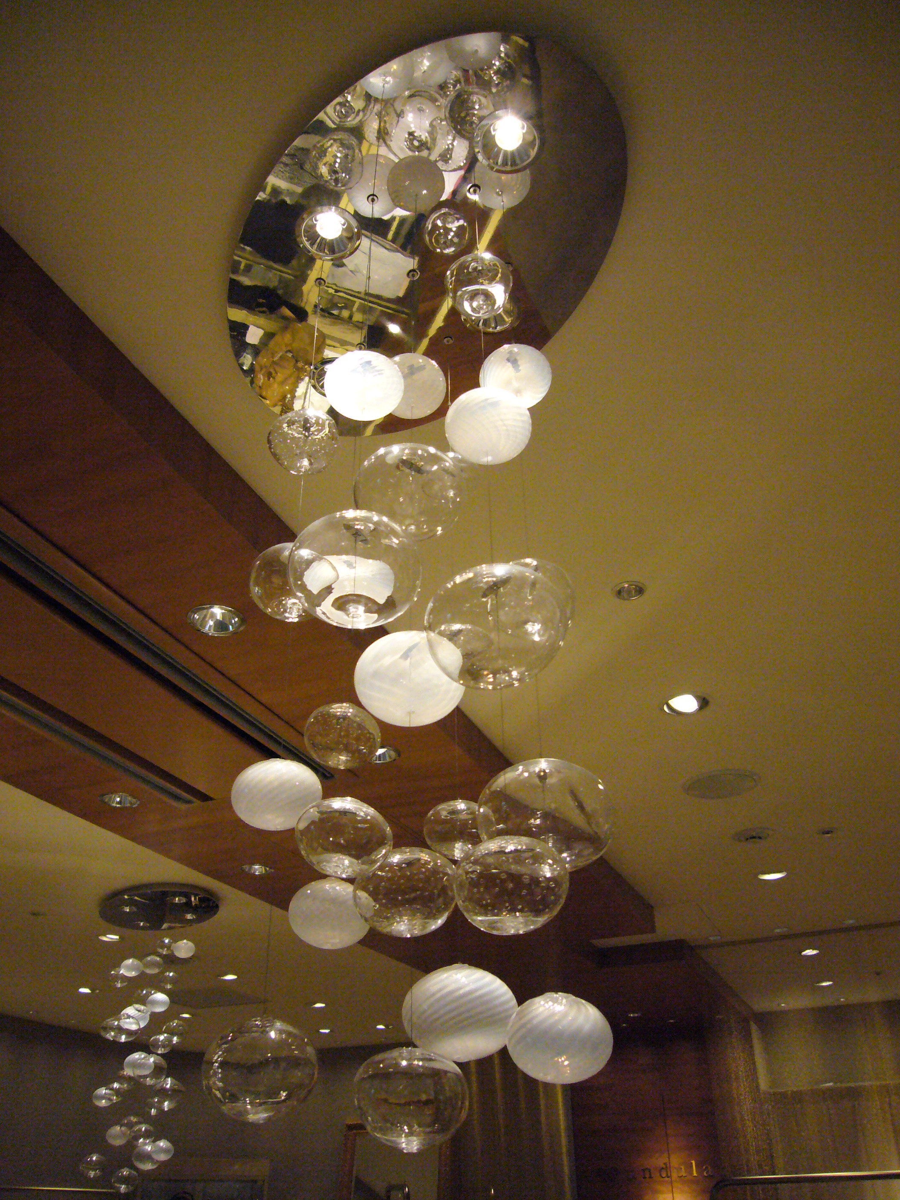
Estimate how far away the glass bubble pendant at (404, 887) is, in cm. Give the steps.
Edges: (353, 893), (455, 893)
True span ≈ 14.1 cm
Apparent span = 455 - 353 = 102 px
Focal length ≈ 970 px
Depth = focal length × true span / apparent span = 970 × 14.1 / 102 = 134.1 cm
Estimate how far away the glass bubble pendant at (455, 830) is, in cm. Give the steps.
Edges: (456, 799), (456, 862)
True span ≈ 10.3 cm
Apparent span = 862 - 799 = 63 px
Depth = focal length × true span / apparent span = 970 × 10.3 / 63 = 158.6 cm
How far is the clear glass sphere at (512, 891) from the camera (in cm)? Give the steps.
Edges: (456, 883), (569, 883)
True span ≈ 13.4 cm
Apparent span = 569 - 456 = 113 px
Depth = focal length × true span / apparent span = 970 × 13.4 / 113 = 115.0 cm
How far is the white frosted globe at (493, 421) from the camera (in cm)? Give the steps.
Edges: (444, 425), (531, 425)
True span ≈ 13.8 cm
Apparent span = 531 - 444 = 87 px
Depth = focal length × true span / apparent span = 970 × 13.8 / 87 = 153.9 cm
